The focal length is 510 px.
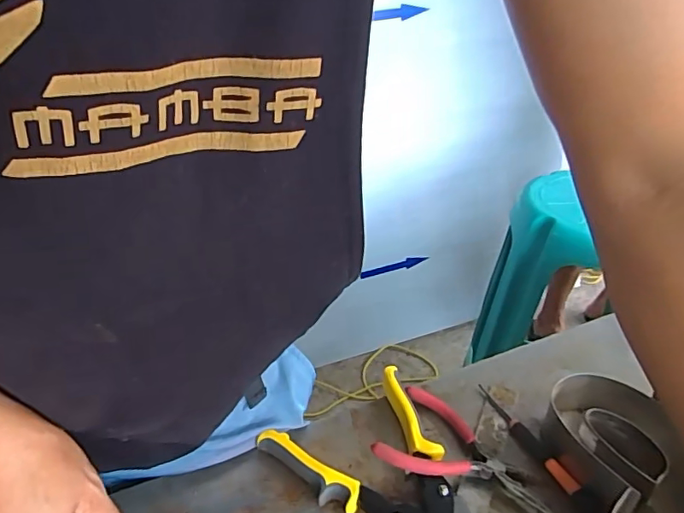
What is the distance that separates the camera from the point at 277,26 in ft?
0.598

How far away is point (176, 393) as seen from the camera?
0.930 ft

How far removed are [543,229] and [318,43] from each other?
0.806 meters

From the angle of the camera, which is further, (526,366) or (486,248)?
(486,248)

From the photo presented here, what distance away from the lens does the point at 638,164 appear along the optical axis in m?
0.263

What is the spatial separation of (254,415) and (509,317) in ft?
2.162

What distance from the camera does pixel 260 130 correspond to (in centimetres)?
19.8

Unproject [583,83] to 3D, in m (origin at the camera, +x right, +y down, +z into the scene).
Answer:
(0.105, -0.076, 0.237)

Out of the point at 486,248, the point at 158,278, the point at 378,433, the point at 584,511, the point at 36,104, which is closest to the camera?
the point at 36,104

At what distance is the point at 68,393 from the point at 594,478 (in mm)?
406

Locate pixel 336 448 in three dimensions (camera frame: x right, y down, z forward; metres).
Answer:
(-0.007, 0.178, 0.473)

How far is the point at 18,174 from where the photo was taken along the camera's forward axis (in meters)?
0.159

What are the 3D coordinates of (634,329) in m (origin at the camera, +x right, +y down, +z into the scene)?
(0.169, 0.043, 0.317)

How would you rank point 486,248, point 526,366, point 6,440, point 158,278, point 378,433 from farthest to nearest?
point 486,248
point 526,366
point 378,433
point 6,440
point 158,278

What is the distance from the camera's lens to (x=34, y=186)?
16.5cm

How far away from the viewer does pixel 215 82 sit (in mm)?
185

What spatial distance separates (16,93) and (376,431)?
430 mm

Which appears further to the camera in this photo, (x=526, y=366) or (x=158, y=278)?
(x=526, y=366)

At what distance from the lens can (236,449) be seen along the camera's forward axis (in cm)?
45.3

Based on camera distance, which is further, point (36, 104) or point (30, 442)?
point (30, 442)

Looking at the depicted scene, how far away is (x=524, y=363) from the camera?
572 mm

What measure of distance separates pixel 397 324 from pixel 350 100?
1461 millimetres

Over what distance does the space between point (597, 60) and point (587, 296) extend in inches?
72.75
